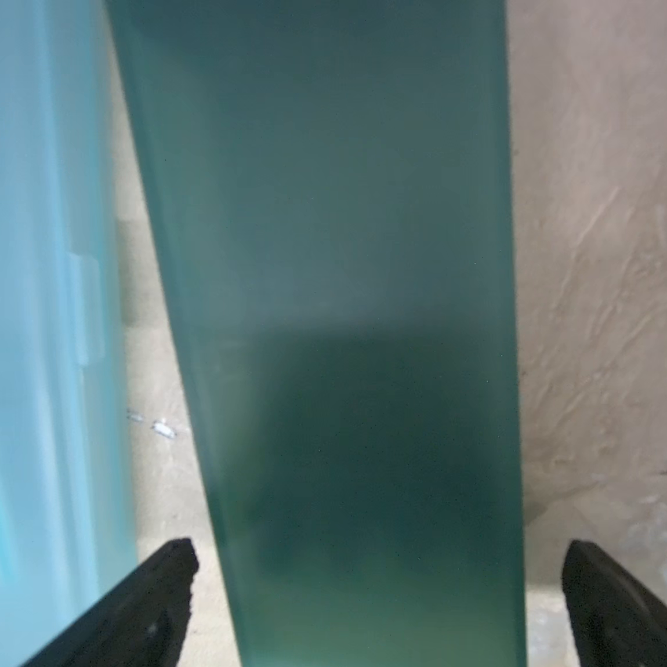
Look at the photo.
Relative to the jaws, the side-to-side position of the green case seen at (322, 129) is 1.4 cm to the left.
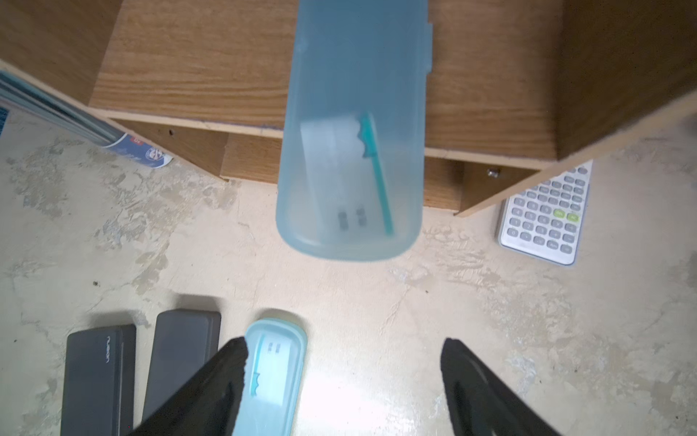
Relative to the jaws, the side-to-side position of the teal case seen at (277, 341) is 8.0 cm to the left.
